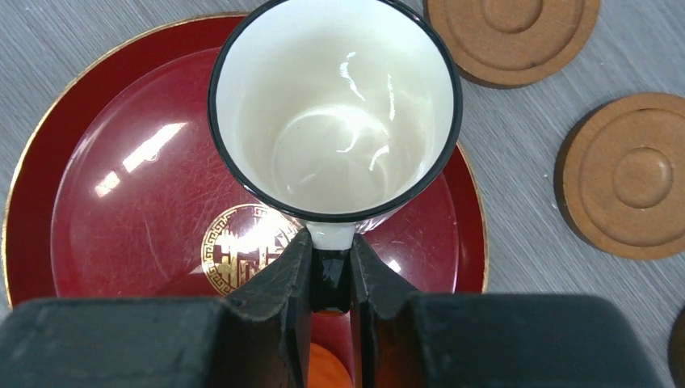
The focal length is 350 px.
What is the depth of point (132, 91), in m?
0.230
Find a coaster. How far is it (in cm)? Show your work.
Pixel: (619, 179)
Opposite edges: (619, 99), (619, 255)
Size in the image = 255 - 99 = 156 px
Physical size: about 10.2 cm
Distance from the camera = focal length * physical size / size in the image = 350 * 10.2 / 156 = 22.9 cm
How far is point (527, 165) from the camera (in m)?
0.237
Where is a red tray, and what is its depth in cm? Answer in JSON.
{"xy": [129, 204], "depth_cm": 23.6}
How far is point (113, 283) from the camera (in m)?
0.240
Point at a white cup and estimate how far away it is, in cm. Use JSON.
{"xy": [336, 86], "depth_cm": 14.6}
